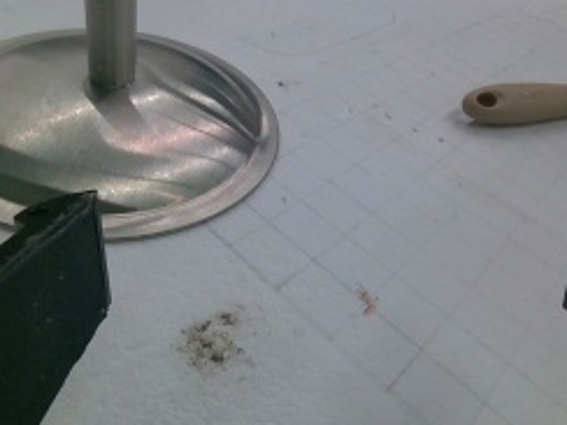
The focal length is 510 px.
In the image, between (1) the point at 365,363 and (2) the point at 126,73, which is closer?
(1) the point at 365,363

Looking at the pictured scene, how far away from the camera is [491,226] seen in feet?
0.727

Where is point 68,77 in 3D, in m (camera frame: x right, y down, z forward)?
(-0.097, -0.061, 0.224)

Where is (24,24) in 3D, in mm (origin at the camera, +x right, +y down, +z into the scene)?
(-137, -99, 261)

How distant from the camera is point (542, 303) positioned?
0.641 feet

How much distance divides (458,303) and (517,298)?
27 mm

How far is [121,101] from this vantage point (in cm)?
21.7

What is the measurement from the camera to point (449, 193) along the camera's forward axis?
0.231 meters

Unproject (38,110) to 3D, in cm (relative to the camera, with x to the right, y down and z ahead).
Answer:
(-10.3, -4.3, 20.9)

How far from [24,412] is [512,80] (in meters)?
0.345

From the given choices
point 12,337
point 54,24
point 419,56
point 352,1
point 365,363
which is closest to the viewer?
point 12,337

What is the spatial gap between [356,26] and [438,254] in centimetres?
20.3

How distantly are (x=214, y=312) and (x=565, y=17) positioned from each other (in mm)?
462

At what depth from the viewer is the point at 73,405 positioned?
13.5 centimetres

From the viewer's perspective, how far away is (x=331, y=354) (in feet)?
0.530

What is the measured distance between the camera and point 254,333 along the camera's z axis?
16.1 centimetres

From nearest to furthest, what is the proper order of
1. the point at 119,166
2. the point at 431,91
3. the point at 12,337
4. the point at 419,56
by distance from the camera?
1. the point at 12,337
2. the point at 119,166
3. the point at 431,91
4. the point at 419,56

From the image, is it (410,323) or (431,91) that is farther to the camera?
(431,91)

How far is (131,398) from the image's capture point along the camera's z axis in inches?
5.50

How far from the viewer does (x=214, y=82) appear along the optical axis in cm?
25.1

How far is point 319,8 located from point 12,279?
1.090 ft

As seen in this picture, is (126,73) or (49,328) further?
(126,73)

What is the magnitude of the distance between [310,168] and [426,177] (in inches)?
2.25
